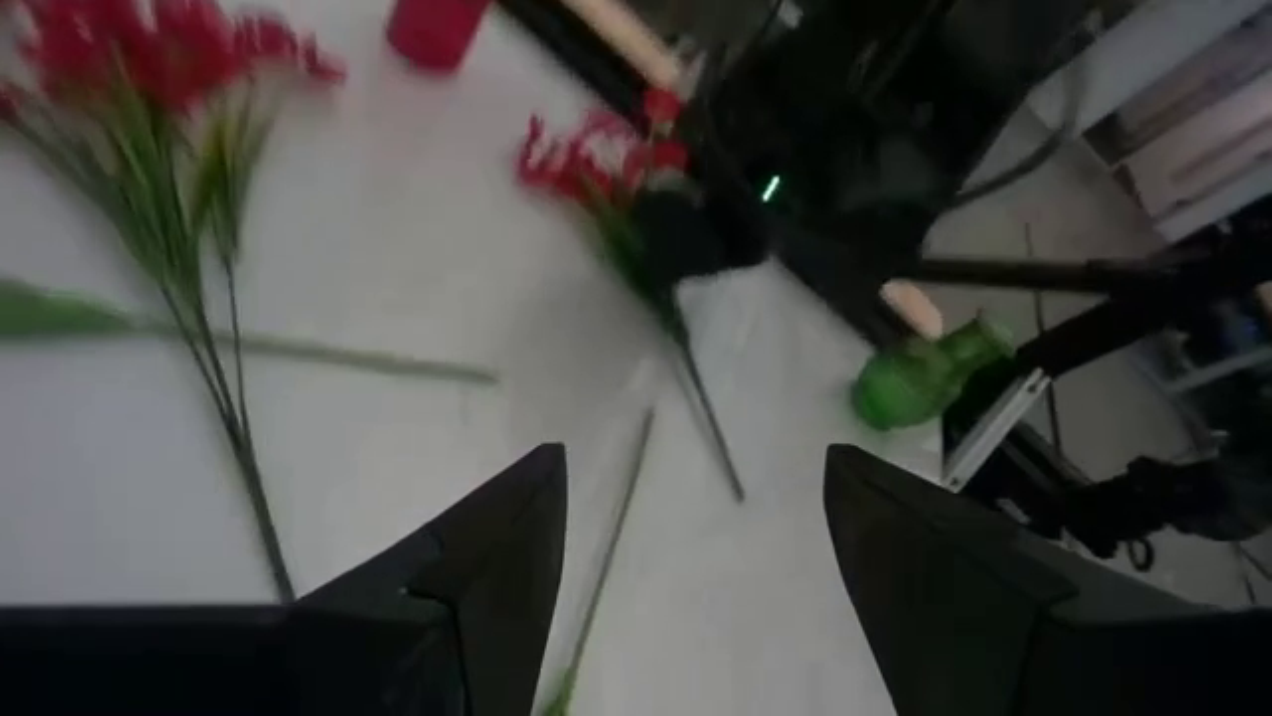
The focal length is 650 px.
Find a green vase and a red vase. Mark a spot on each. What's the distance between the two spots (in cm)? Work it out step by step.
Green vase: at (911, 378), depth ≈ 56.0 cm
Red vase: at (434, 42), depth ≈ 47.6 cm
Gap in the image plane ≈ 46.4 cm
Depth gap = 56.0 - 47.6 = 8.4 cm
Distance = √(gap in the image plane² + depth gap²) = √(46.4² + 8.4²) = 47.2 cm
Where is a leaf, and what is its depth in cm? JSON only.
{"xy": [42, 315], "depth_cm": 27.1}
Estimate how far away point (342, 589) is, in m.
0.061
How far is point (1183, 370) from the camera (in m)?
4.396
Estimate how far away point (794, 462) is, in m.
0.515
